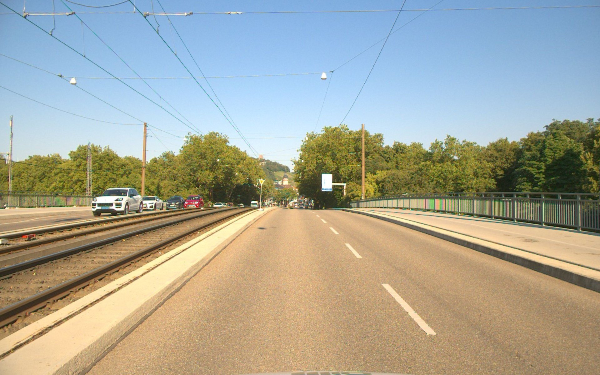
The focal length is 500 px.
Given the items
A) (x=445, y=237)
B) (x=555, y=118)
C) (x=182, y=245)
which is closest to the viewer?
(x=182, y=245)

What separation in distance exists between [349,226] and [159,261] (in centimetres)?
1174

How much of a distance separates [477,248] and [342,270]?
5360 mm

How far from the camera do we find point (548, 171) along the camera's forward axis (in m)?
65.0

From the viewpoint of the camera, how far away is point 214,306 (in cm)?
647

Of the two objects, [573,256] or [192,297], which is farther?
[573,256]

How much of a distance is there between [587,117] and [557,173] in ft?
71.9

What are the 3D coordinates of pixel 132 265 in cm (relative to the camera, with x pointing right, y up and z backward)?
(-329, -147, -961)

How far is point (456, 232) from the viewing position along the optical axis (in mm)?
15860

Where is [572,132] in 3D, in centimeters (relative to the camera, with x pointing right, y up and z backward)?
(3714, 686, -7018)

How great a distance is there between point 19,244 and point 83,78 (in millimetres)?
17717

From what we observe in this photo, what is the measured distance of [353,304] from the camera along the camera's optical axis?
672cm

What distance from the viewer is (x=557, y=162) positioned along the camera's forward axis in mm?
61150

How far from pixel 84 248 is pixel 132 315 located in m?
6.44

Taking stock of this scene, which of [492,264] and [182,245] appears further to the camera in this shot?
[182,245]

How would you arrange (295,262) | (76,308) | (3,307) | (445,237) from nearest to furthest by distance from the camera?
(76,308)
(3,307)
(295,262)
(445,237)

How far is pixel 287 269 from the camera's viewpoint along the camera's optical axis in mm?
9453

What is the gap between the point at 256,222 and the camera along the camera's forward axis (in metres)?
21.9

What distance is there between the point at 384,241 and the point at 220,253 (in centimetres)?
541

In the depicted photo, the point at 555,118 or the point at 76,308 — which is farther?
the point at 555,118

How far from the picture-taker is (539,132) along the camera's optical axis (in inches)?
3038

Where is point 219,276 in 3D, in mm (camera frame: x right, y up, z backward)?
(-1466, -1490, -8614)

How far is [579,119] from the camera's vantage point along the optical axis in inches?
2873
